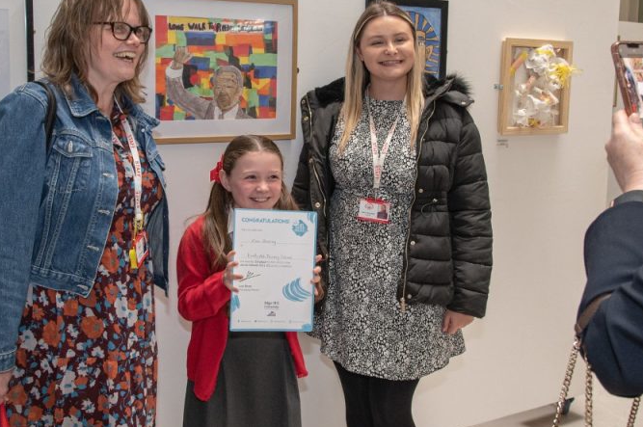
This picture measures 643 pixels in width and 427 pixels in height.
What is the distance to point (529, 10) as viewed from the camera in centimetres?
383

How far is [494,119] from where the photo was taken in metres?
3.77

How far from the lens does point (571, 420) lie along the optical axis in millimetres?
4411

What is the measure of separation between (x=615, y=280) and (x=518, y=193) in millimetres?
2875

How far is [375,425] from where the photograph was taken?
117 inches

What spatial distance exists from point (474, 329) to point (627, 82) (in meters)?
2.49

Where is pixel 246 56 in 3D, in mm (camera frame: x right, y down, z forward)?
(-285, -598, 3085)

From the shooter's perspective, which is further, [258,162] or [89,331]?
[258,162]

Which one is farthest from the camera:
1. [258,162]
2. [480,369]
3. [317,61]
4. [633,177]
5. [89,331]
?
[480,369]

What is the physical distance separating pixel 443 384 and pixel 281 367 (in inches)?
53.9

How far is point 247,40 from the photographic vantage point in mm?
3075

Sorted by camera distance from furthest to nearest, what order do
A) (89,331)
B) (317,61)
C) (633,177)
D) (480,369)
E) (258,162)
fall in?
(480,369) > (317,61) > (258,162) > (89,331) > (633,177)

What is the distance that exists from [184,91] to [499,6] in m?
1.60

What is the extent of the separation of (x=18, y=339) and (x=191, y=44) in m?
1.27

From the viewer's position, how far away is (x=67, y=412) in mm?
2244

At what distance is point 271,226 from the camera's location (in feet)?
8.29

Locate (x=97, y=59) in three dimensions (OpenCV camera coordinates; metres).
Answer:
(-0.62, -0.43, 2.26)

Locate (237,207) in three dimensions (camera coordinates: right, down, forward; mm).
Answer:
(-279, -19, 2699)

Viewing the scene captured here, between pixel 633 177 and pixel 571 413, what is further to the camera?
pixel 571 413

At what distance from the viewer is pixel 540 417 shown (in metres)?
4.45

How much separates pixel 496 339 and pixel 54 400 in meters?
2.41

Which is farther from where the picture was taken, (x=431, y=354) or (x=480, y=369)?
(x=480, y=369)

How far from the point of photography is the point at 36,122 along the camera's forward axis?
2.10 metres
